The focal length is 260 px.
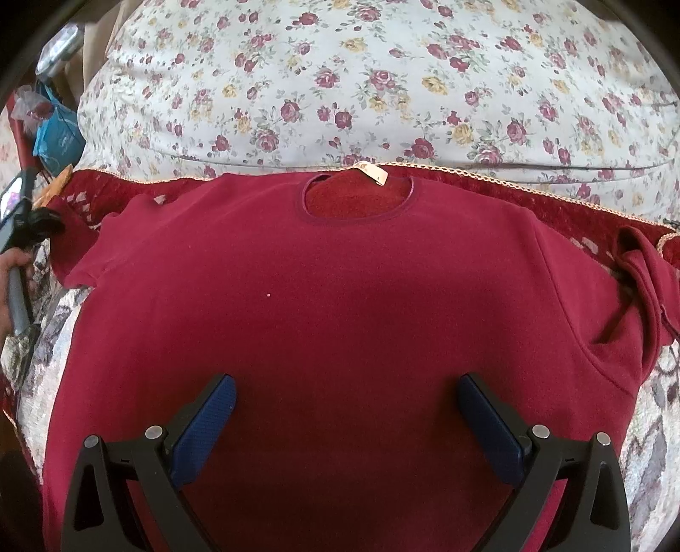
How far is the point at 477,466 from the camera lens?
8.1 centimetres

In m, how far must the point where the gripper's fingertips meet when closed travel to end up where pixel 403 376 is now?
0.03

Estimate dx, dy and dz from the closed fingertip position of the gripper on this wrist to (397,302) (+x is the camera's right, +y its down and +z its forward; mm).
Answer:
(28, -36, 5)

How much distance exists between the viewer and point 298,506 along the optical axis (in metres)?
0.08

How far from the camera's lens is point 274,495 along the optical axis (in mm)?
83

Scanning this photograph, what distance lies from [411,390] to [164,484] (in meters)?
0.10

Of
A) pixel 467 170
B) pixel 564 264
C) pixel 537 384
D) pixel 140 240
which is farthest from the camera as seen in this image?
pixel 467 170

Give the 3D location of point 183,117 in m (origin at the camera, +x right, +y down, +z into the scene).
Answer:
(-0.242, -0.280, 0.270)

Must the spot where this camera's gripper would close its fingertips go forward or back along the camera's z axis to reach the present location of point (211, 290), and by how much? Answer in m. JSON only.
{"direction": "forward", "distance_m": 0.020}

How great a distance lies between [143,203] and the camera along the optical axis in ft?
0.71

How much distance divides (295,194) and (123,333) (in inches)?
7.02

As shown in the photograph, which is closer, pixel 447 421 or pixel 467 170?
pixel 447 421

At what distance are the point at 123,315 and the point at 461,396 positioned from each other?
0.22m

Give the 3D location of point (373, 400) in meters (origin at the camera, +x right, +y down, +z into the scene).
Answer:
(0.013, 0.042, 0.104)

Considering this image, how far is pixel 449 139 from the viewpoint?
8.84 inches

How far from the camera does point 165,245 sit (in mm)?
179

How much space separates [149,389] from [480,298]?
0.628ft

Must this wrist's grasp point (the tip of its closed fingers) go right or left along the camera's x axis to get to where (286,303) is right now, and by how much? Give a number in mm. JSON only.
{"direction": "left", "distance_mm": 31}

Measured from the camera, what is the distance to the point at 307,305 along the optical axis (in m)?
0.14

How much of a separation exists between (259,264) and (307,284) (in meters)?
0.04

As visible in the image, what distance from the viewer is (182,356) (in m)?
0.12

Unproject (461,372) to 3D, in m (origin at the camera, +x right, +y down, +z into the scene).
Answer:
(0.054, 0.032, 0.107)

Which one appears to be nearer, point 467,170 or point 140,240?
point 140,240

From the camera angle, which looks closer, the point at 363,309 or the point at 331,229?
the point at 363,309

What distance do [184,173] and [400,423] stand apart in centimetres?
43.9

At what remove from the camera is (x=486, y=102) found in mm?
188

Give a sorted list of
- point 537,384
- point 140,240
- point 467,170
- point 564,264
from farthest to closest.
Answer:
point 467,170 > point 140,240 > point 564,264 > point 537,384
